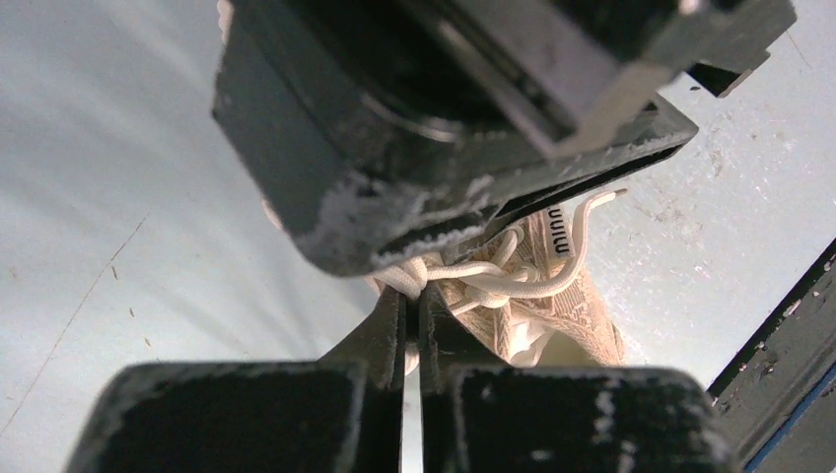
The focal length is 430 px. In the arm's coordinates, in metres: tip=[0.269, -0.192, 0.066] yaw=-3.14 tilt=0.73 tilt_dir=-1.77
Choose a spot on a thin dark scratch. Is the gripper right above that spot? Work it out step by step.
Thin dark scratch: pixel (35, 376)
Going straight down, the gripper lands at: (393, 253)
Offset right in the picture ≈ -0.161 m
Offset up in the picture ≈ -0.051 m
Picture right, in the arm's axes = (cos(yaw), sin(yaw)) = (cos(-3.14), sin(-3.14)) = (-1.000, -0.002)
Picture up, in the arm's axes = (-sin(yaw), cos(yaw)) = (0.002, -1.000)
Move = offset right · picture right + offset up · picture up = -0.161 · (-1.000, -0.002) + (-0.051) · (0.002, -1.000) = (0.161, 0.051) m
New position = tip + move = (0.269, -0.192) + (0.161, 0.051) = (0.430, -0.141) m
Distance to move = √(0.161² + 0.051²) = 0.169 m
Lined up (within 0.02 m)? 0.169 ≥ 0.02, so no
